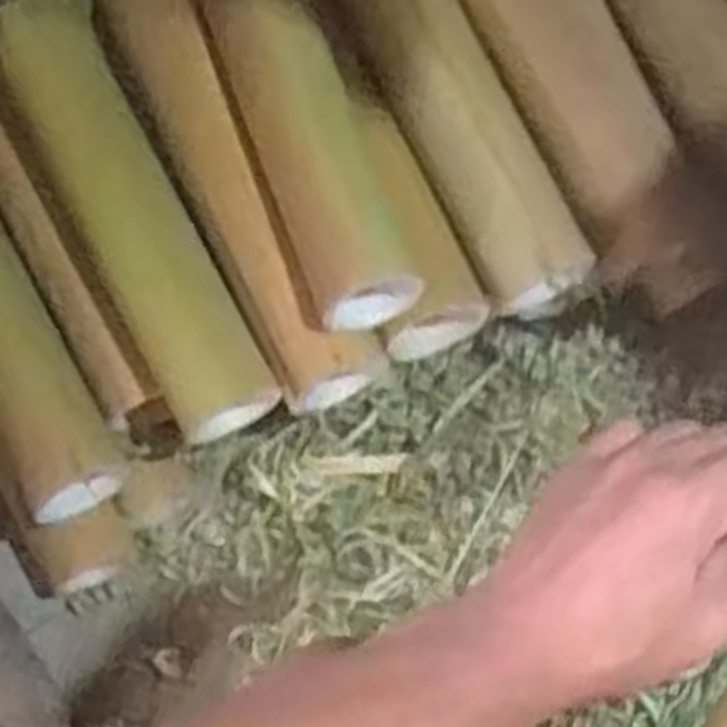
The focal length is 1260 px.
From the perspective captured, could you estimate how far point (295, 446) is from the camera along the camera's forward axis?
0.900 m

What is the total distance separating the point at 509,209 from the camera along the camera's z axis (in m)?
0.829

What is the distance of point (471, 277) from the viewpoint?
83.4cm

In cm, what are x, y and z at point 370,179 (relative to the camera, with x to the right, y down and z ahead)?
(0.4, -11.2, 82.4)

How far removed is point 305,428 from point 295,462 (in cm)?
2.6

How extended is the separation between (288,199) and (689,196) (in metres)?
0.309

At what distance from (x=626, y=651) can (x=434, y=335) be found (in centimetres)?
45.6

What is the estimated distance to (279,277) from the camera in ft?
2.752

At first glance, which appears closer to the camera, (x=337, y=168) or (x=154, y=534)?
(x=337, y=168)

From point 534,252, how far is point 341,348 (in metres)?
0.136

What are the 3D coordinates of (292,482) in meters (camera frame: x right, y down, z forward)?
(-0.050, 0.086, 0.896)

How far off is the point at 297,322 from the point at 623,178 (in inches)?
9.39

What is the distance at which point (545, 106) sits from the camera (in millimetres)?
872

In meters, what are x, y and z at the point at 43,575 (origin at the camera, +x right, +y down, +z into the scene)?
(-0.229, 0.152, 0.892)

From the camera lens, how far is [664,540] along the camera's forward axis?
41.2 centimetres

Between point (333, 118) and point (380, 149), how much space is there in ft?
0.117

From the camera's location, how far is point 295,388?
0.825 m

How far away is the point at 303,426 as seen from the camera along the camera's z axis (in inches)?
35.51

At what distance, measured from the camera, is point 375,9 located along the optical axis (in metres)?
0.879
